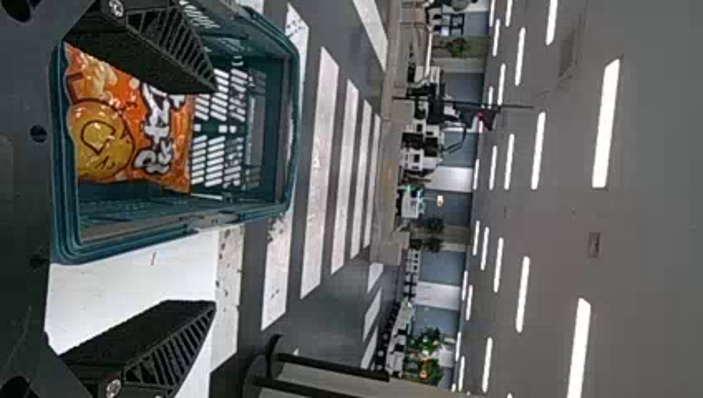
the spot at (251, 276) z distance from camera: 2.28 meters.
the spot at (576, 191) z-depth: 4.23 meters.
measured depth of the spot at (440, 15): 13.25 meters.
